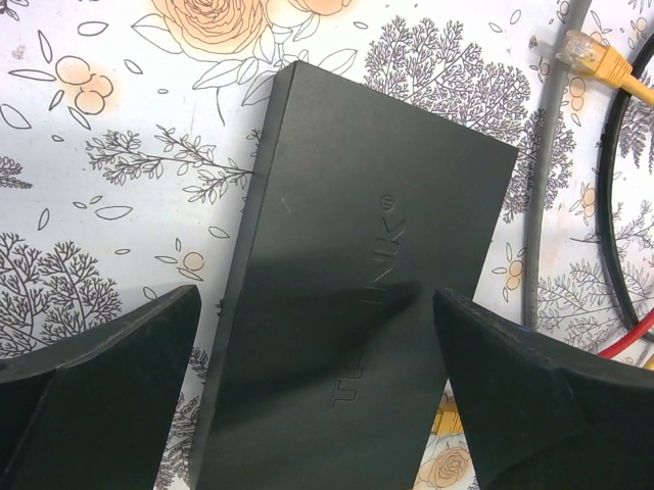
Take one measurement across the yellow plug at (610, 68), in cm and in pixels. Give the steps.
Actual span ≈ 1.4 cm
Edge pixels: (604, 81), (619, 52)
Span in pixels = sqrt((619 - 604)^2 + (81 - 52)^2) = 33 px
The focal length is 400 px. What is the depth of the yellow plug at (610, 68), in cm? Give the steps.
Distance = focal length * actual span / span in pixels = 400 * 1.4 / 33 = 17.0 cm
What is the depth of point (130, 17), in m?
0.13
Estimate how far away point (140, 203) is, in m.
0.14
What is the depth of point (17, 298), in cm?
13.1
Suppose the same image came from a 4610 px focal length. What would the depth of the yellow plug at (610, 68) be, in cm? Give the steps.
Distance = focal length * actual span / span in pixels = 4610 * 1.4 / 33 = 195.6 cm
